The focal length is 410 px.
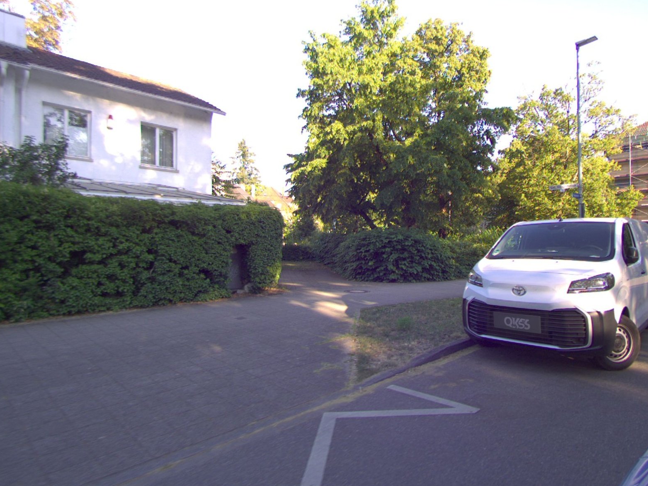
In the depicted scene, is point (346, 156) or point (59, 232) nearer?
point (59, 232)

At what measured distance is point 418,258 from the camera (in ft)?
50.7

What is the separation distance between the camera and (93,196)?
372 inches

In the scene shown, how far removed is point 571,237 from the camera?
21.3ft

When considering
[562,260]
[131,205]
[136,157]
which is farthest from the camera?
[136,157]

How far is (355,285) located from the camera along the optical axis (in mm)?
13466

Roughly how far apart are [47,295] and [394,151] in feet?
39.7

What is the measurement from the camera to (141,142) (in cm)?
1483

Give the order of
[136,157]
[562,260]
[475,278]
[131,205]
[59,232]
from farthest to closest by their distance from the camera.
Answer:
[136,157] > [131,205] > [59,232] > [475,278] > [562,260]

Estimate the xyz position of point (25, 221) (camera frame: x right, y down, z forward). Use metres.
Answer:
(-5.31, -0.37, 7.51)

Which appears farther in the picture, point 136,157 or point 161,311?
point 136,157

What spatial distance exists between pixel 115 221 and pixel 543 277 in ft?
26.3

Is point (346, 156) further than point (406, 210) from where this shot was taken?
No

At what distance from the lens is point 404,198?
2039 cm

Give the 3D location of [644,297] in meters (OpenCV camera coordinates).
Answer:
(4.47, 0.73, 5.61)

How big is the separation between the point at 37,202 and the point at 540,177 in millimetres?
23964

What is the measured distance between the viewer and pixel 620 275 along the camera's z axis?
187 inches

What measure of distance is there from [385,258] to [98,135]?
10.6 metres

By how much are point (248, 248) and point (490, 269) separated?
22.9ft

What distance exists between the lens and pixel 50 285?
7.92 m

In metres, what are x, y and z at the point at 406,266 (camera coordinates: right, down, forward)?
(3.06, 0.86, 15.18)

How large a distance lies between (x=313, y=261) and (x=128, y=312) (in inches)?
904

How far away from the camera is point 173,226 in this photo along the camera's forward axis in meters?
9.63
